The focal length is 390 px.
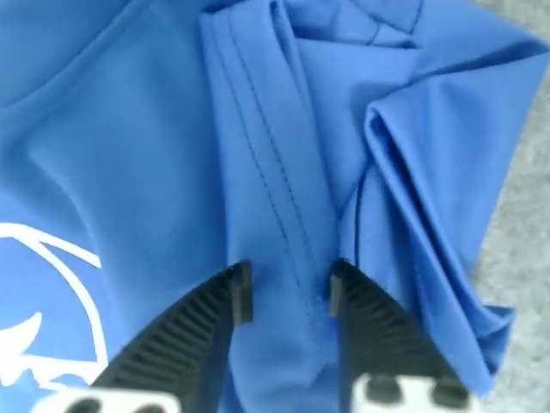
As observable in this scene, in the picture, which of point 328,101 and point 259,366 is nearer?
point 328,101

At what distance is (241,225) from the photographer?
12.4 centimetres

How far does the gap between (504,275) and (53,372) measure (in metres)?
0.16

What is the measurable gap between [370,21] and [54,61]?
8.8 cm

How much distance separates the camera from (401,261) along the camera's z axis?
0.12 m

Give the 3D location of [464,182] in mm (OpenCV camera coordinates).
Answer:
(56, -7, 114)

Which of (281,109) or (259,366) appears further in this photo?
(259,366)

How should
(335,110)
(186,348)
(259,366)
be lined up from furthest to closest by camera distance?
(259,366), (335,110), (186,348)

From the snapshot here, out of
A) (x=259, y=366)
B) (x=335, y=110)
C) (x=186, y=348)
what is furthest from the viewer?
(x=259, y=366)

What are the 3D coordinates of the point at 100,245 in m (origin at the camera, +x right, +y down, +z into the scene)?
(-0.054, 0.012, 0.122)

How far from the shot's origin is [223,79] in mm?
112

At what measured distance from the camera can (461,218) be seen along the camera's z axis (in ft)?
0.39

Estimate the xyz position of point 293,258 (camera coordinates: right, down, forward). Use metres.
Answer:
(0.007, 0.017, 0.127)

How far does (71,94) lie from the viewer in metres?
0.11

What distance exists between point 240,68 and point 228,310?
0.229 feet

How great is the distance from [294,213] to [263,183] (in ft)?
0.04

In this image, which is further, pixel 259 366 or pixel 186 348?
pixel 259 366

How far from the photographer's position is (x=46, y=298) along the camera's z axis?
0.428ft

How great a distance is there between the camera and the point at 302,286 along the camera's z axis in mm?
130

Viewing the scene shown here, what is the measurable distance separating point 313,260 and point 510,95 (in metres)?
0.07

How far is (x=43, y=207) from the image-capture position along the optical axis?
0.12 meters

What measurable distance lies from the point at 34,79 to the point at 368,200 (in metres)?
0.10

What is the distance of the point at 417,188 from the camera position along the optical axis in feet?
0.37
